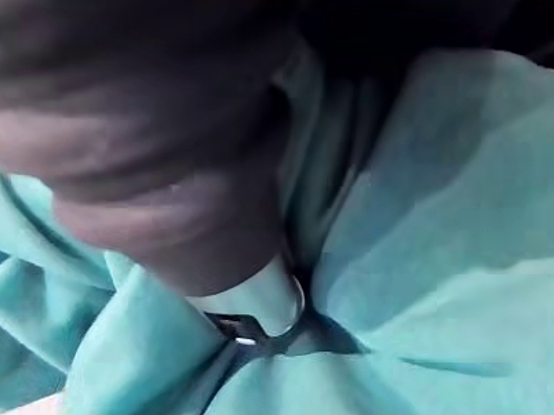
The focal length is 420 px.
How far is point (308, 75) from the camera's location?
86mm

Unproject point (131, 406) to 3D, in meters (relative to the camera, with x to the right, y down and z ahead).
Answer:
(-0.032, 0.044, 0.086)

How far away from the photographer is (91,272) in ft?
0.314

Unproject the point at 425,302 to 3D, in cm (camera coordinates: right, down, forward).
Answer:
(3.1, 2.0, 8.4)

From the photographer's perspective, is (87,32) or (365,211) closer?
(87,32)

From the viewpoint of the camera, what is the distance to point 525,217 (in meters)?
0.082

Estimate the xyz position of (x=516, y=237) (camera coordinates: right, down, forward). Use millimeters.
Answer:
(46, 6, 81)

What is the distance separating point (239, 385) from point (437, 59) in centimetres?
8.1

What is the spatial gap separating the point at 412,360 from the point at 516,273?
0.085 feet

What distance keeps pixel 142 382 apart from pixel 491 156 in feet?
0.284

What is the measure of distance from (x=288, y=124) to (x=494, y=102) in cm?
4.4

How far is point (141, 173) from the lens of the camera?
61 millimetres

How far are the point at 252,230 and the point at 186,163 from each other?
20 millimetres

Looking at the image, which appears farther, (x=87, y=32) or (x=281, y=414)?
(x=281, y=414)

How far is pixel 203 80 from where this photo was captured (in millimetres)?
55

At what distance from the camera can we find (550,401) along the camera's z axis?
6.8 centimetres

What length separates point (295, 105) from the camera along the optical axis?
0.276ft

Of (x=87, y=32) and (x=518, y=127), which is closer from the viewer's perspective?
(x=87, y=32)

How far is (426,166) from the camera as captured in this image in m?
0.088

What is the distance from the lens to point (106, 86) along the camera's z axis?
0.171ft

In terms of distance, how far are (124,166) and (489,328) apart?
0.069 m
